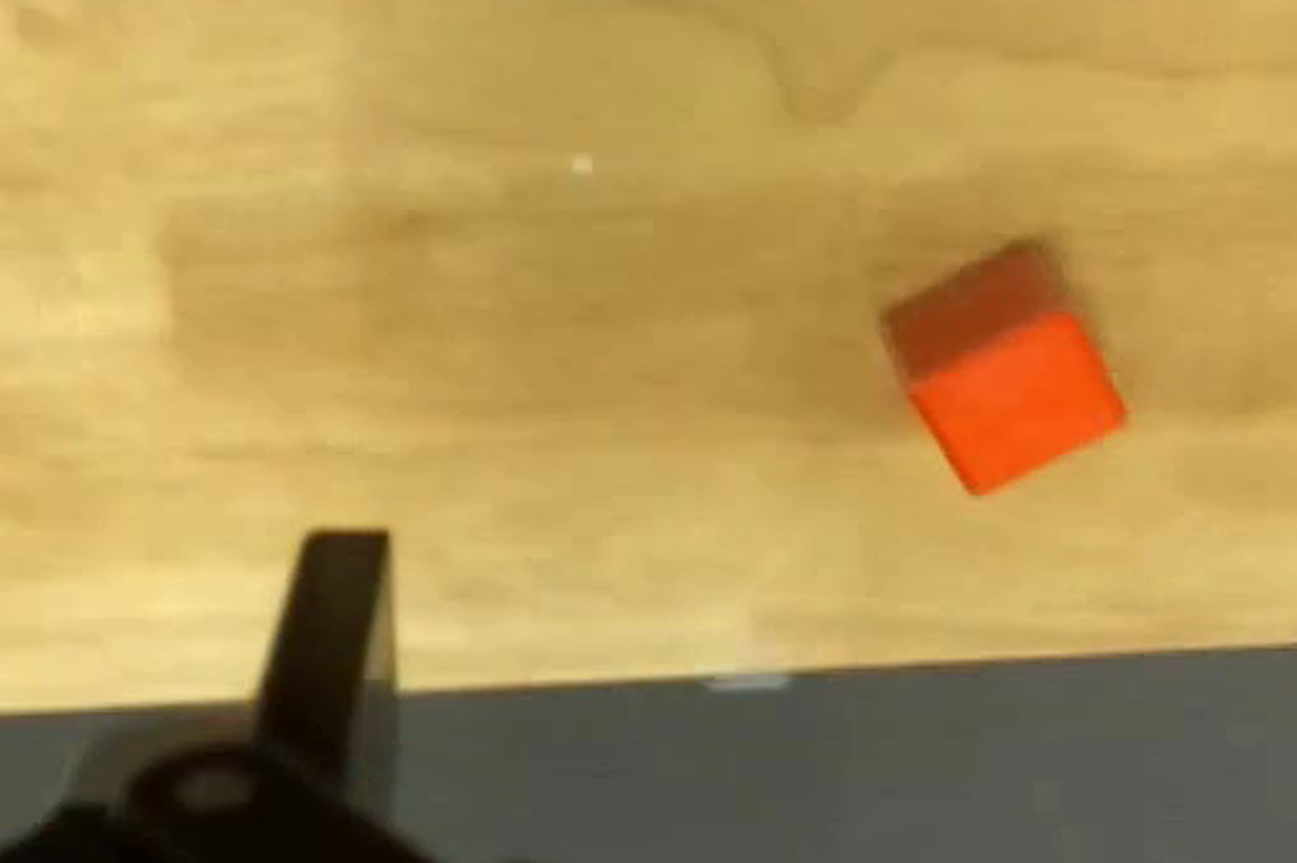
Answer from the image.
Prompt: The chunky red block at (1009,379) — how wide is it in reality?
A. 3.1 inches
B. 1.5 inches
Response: B. 1.5 inches

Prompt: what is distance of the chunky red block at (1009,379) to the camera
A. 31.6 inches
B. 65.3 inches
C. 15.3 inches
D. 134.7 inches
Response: C. 15.3 inches

